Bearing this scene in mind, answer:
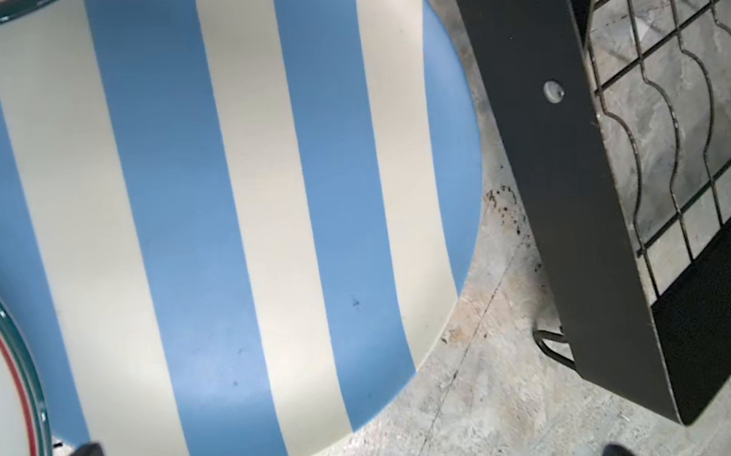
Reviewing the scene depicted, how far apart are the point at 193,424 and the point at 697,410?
0.216 metres

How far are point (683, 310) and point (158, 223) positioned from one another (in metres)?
0.272

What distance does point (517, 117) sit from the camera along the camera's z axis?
0.207m

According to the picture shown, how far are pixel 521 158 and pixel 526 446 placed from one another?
0.537 ft

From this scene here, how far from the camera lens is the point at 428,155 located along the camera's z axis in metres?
0.228

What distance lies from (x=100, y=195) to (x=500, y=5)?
15.5 centimetres

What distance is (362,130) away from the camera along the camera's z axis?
21.0cm

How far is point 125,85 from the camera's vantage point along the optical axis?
6.41 inches

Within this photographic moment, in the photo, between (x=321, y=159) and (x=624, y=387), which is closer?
(x=321, y=159)

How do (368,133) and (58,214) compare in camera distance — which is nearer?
(58,214)

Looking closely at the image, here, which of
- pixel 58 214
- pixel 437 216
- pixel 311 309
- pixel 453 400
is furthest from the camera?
pixel 453 400

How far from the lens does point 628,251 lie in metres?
0.197

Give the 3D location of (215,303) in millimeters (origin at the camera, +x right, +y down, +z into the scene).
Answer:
(-56, 26, 191)

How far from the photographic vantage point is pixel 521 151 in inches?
8.47

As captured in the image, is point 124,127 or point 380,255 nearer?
point 124,127

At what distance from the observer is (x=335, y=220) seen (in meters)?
0.211

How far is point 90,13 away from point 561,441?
1.028ft

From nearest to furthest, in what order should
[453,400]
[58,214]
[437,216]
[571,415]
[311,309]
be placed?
[58,214] < [311,309] < [437,216] < [453,400] < [571,415]

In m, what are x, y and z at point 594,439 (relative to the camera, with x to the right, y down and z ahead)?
(0.140, 0.120, 0.328)

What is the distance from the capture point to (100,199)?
16.8 cm

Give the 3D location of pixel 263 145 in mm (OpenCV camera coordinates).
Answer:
(-39, -30, 192)

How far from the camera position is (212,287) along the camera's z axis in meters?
0.190

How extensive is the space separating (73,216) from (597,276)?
20.2 cm
